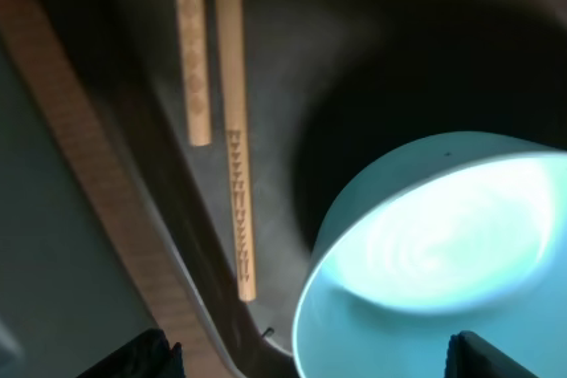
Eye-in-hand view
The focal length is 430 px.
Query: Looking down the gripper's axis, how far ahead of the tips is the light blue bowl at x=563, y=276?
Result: 7 cm.
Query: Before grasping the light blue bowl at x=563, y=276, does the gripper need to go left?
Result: Nope.
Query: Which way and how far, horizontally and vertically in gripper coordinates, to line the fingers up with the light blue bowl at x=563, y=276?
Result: 10 cm right / 3 cm down.
